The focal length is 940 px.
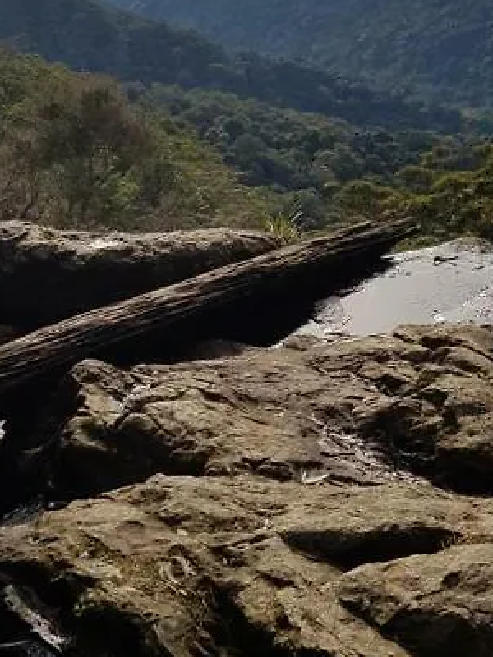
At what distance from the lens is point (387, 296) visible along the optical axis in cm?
1453

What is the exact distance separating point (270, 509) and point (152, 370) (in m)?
3.17

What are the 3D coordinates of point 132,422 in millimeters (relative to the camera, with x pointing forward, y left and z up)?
(8915, 1051, -851)

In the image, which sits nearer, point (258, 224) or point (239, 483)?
point (239, 483)

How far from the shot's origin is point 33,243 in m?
14.2

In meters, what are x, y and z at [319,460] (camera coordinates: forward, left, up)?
(8.68, -0.67, -1.18)

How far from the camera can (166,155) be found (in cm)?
5466

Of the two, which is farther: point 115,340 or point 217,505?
point 115,340

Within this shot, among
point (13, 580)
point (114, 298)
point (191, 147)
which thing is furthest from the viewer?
point (191, 147)

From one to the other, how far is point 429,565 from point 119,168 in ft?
143

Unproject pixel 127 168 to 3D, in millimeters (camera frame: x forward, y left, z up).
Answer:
(48308, 6174, 8341)

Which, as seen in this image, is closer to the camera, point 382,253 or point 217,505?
point 217,505

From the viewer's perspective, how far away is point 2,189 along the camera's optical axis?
3991 cm

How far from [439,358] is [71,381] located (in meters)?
4.02

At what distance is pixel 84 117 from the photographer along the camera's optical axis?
44.8 metres

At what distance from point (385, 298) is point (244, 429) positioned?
5994mm

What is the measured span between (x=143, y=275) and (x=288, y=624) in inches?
335

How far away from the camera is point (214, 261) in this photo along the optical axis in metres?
14.4

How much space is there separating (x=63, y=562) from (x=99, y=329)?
497 cm

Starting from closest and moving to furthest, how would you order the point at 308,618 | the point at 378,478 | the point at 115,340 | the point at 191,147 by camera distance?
the point at 308,618, the point at 378,478, the point at 115,340, the point at 191,147

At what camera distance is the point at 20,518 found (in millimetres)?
9046

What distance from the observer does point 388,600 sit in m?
6.22

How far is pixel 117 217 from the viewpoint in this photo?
46.6m
